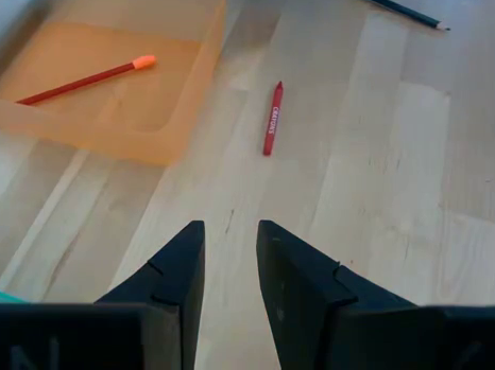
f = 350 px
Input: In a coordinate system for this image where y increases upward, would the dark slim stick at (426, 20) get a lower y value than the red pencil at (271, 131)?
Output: no
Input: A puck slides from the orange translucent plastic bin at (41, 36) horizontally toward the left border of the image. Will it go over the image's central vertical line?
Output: no
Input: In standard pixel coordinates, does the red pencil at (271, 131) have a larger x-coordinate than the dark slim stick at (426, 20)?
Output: no
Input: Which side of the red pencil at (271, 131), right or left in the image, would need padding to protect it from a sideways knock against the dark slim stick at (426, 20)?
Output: right
